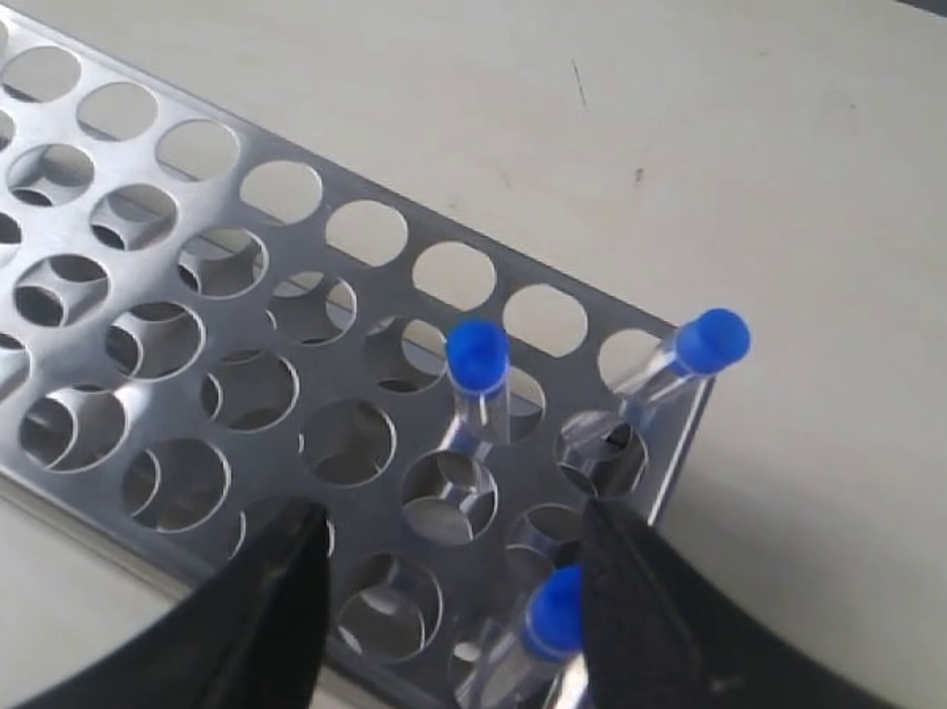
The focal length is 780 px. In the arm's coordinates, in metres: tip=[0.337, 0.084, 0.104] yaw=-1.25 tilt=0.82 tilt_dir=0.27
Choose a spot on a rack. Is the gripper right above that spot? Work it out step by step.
Rack: pixel (149, 339)
Going straight down, the gripper lands at: (440, 601)
Error right in the image ~ -0.072 m
Error up in the image ~ 0.062 m
Image right, in the arm's axes = (cos(yaw), sin(yaw)) = (cos(-1.25), sin(-1.25)) = (0.315, -0.949)
Image up, in the arm's axes = (-sin(yaw), cos(yaw)) = (0.949, 0.315)
Move = error right * image right + error up * image up = -0.072 * (0.315, -0.949) + 0.062 * (0.949, 0.315) = (0.036, 0.088) m
Target = tip + move = (0.337, 0.084) + (0.036, 0.088) = (0.373, 0.172) m
Length of the move = sqrt(0.036**2 + 0.088**2) = 0.095 m
Lined up (within 0.02 m)? 0.095 >= 0.02, so no
